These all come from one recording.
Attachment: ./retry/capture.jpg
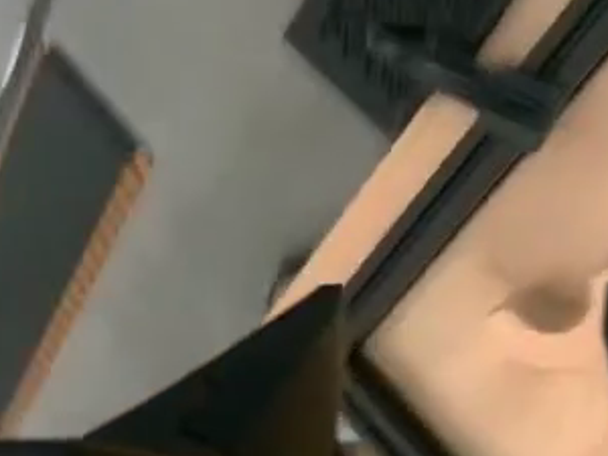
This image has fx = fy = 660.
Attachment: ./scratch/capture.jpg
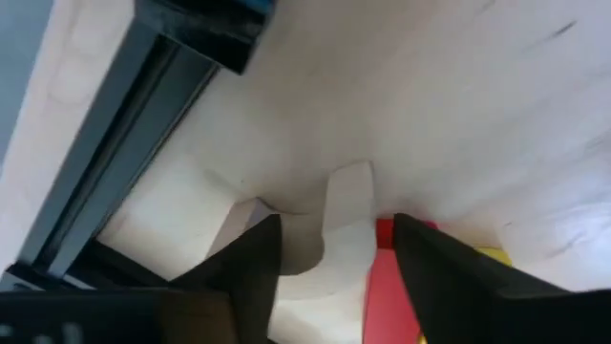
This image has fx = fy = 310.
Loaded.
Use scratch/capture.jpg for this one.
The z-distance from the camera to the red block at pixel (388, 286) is 12.4 cm.
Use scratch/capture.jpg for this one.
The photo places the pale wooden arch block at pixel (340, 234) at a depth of 8.7 cm.
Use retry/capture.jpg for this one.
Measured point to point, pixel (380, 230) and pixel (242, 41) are 127.3 cm apart.
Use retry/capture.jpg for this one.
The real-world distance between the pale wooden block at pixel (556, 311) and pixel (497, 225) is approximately 4.1 cm.
